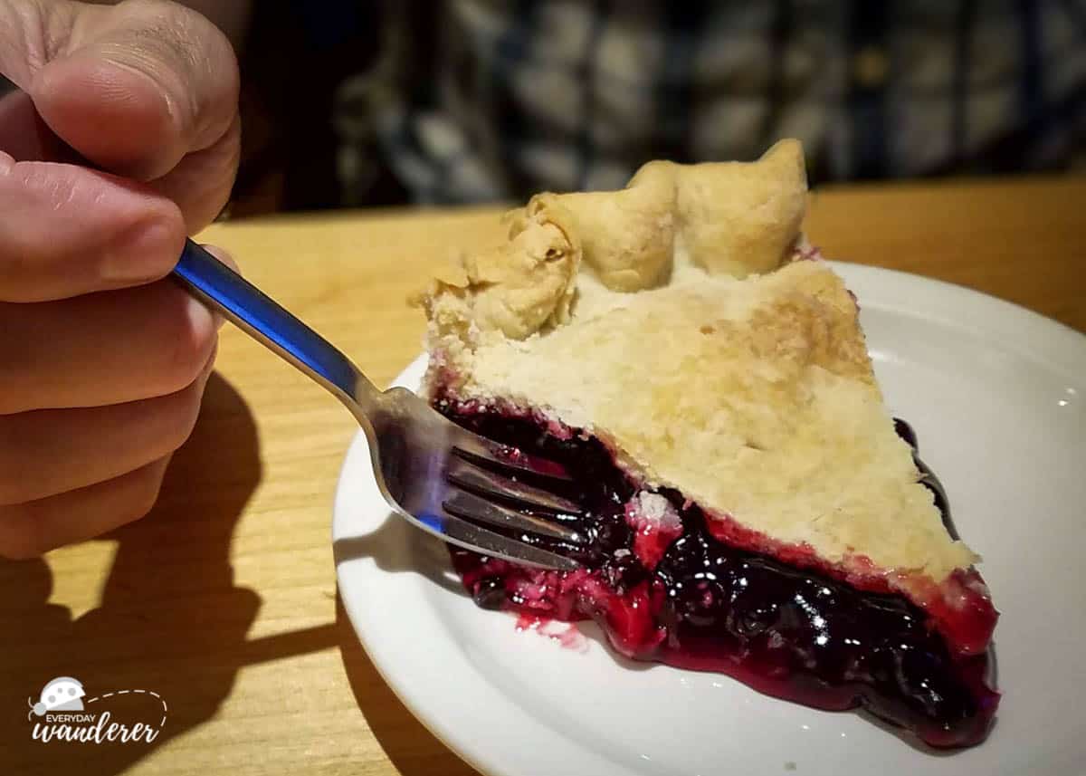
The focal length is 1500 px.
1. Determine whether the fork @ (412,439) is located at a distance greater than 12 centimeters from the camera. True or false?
true
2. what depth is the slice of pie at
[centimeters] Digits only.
26.7
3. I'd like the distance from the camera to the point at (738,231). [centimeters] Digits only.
30.4
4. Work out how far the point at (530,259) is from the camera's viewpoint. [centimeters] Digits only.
28.5
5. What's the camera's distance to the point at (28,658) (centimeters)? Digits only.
26.9
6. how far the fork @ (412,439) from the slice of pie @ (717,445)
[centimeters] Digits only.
5.4
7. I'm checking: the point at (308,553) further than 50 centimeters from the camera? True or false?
false
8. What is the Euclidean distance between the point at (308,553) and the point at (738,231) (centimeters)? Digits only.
10.8
